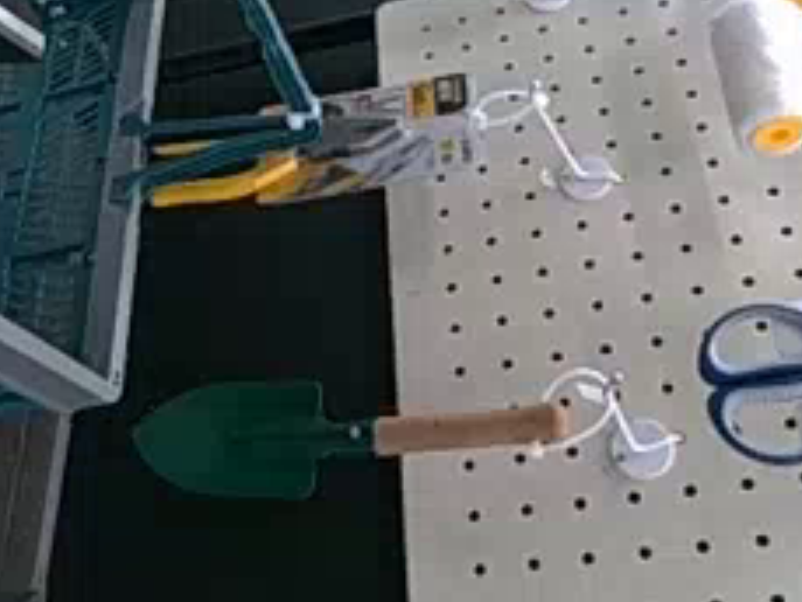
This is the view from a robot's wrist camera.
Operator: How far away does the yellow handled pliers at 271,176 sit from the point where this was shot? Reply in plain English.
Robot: Its depth is about 447 mm.
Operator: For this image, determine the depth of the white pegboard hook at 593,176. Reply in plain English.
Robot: I'd say 490 mm.
